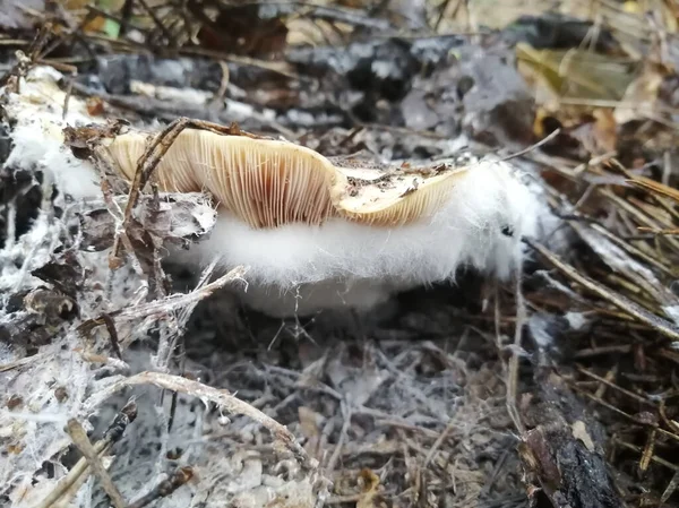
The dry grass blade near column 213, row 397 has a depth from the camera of 0.16 m.
